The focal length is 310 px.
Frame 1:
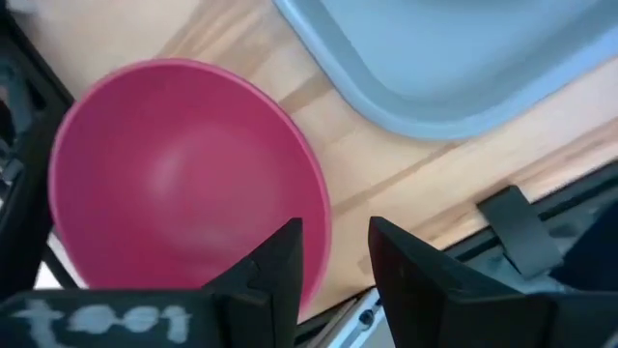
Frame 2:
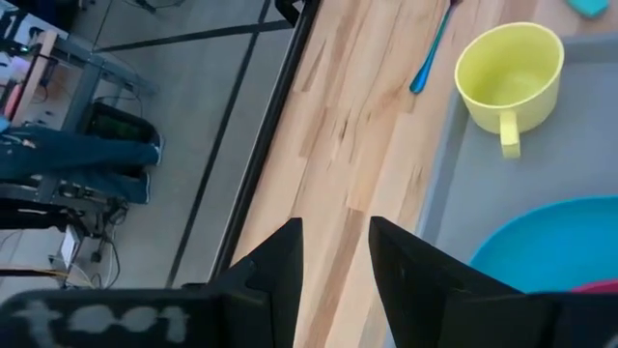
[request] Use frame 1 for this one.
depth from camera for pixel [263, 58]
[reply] Roughly 20.8 centimetres from the viewpoint.
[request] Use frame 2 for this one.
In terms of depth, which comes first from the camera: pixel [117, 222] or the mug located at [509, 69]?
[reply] The mug located at [509, 69] sits closer.
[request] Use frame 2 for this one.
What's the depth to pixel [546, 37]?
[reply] It's 28.2 centimetres away.
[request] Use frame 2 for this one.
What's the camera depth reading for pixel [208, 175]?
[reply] Looks like 216.9 centimetres.
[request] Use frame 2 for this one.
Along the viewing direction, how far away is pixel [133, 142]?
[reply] About 253.6 centimetres from the camera.
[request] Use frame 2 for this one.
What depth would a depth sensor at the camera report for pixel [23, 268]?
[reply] 308.6 centimetres.
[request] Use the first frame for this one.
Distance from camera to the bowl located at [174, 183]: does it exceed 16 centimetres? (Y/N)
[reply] Y.
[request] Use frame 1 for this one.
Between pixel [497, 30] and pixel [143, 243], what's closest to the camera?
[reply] Pretty sure it's pixel [497, 30].
